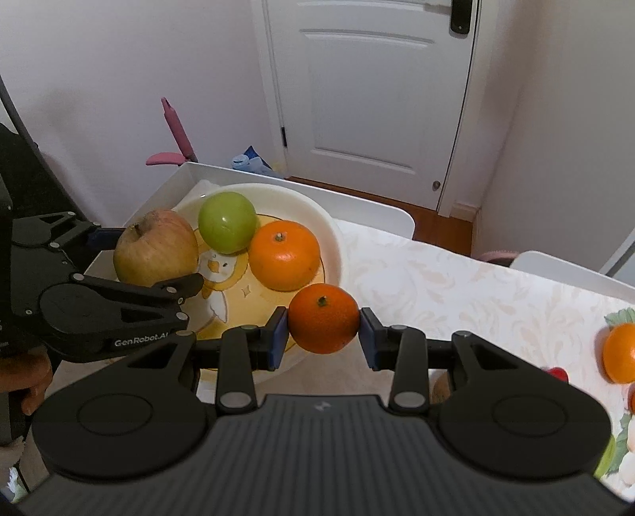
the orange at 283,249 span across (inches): 2.2
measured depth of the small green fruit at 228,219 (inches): 9.5
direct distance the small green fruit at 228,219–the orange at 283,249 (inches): 2.3
